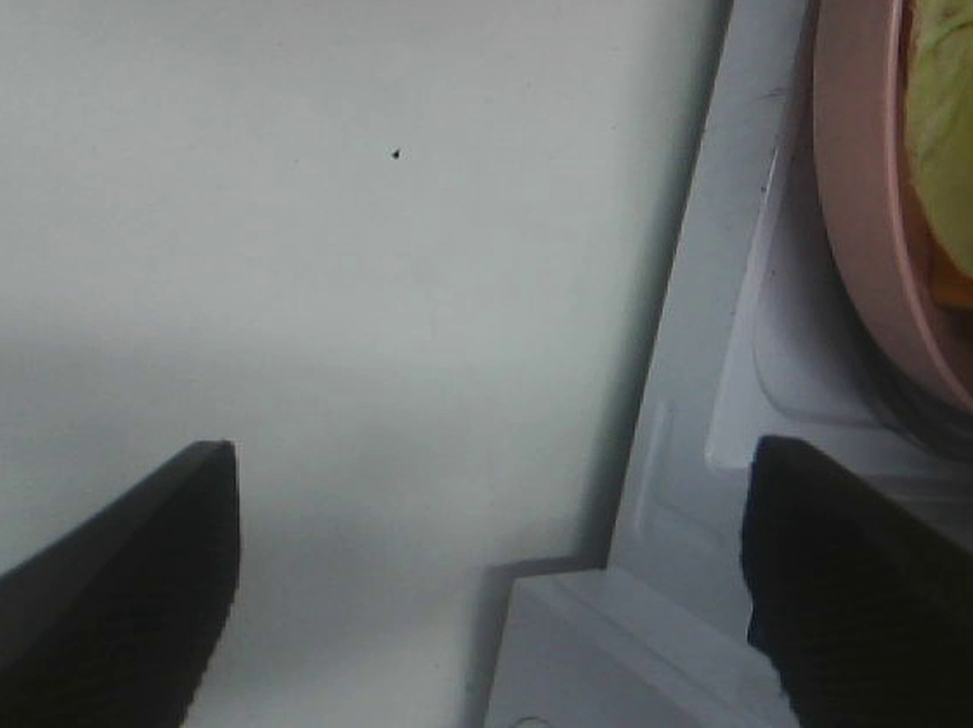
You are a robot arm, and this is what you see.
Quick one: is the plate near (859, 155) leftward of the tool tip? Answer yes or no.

No

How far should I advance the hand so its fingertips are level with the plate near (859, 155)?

118 millimetres

